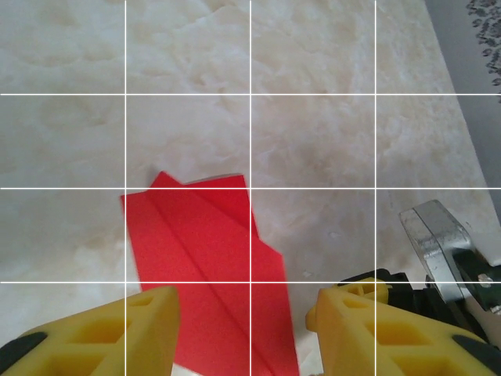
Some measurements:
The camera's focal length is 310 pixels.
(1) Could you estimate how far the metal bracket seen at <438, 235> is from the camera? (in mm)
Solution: about 151 millimetres
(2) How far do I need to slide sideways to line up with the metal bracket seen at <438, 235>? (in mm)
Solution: 95 millimetres to the right
